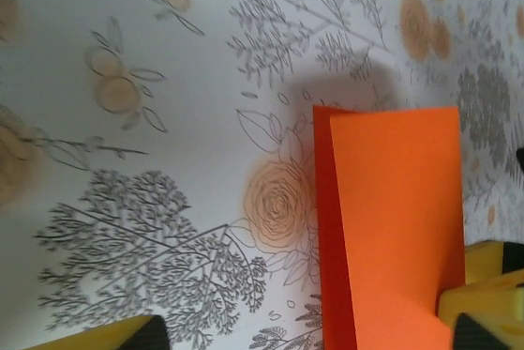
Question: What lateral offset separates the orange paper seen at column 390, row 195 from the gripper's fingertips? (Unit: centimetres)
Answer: Best guess: 3.7 centimetres to the right.

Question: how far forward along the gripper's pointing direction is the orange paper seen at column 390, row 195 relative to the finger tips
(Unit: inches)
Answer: 3.1 inches from the fingertips.

